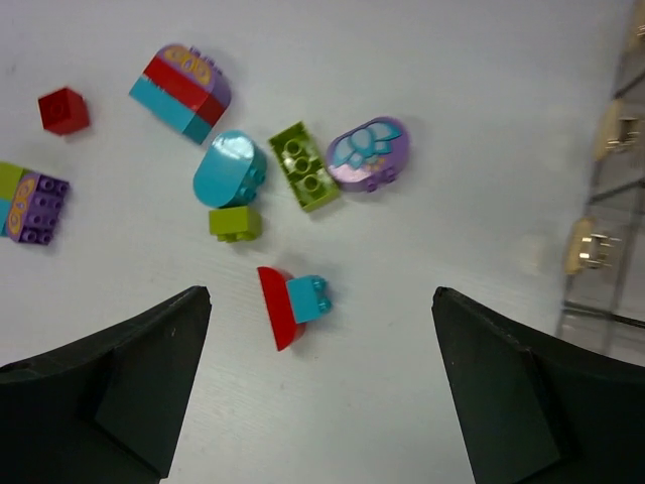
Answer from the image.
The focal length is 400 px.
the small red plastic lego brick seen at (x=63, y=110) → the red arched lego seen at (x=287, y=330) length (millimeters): 279
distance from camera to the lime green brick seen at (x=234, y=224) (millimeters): 300
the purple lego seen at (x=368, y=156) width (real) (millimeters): 61
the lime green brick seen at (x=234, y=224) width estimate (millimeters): 25
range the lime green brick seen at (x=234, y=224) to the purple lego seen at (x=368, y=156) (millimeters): 111
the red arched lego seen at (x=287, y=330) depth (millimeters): 286
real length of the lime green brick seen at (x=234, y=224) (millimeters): 41
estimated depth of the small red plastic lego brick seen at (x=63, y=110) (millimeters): 349
